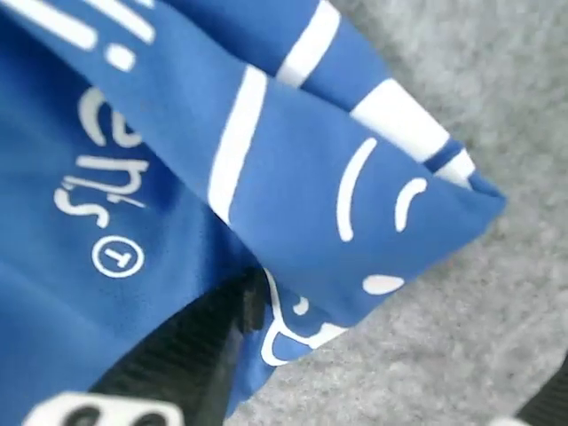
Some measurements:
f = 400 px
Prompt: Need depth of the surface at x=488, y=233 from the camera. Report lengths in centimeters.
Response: roughly 11.0 centimeters

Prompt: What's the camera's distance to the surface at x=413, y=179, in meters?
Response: roughly 0.099 meters

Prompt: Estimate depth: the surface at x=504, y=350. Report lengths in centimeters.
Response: roughly 13.2 centimeters

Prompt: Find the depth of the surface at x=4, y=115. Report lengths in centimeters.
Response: roughly 9.5 centimeters

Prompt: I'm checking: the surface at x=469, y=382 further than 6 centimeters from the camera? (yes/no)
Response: yes

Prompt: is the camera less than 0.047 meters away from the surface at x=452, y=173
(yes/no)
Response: no

